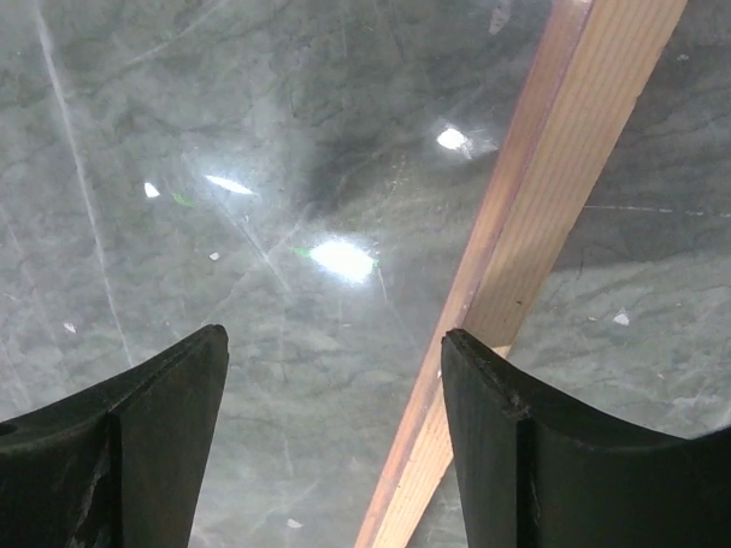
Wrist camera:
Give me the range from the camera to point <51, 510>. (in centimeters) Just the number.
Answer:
6.3
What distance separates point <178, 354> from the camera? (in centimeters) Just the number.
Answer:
11.6
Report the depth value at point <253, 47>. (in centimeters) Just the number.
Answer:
13.6
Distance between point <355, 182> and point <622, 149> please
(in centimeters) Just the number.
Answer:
7.0
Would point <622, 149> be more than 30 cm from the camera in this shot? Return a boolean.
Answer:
false
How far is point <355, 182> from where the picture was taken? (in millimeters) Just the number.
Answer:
153
